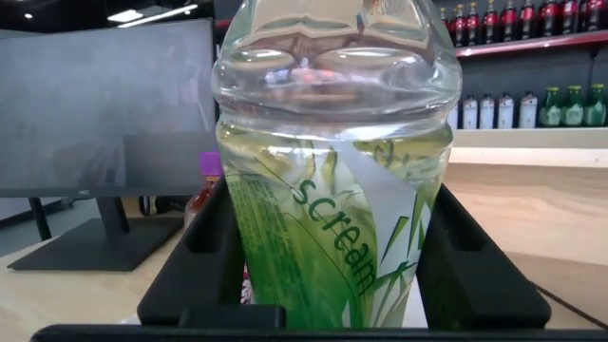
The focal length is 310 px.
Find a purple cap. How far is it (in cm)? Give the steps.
Position in the image: (210, 162)
Edge pixels: (210, 152), (210, 176)
Span in pixels = 176 - 152 = 24 px
Actual span: about 1.9 cm
Depth = focal length * actual span / span in pixels = 310 * 1.9 / 24 = 24.5 cm
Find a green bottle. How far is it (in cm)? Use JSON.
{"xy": [594, 119], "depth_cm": 111.5}
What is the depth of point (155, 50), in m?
0.490
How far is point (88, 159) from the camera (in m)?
0.534
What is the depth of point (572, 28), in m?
1.370
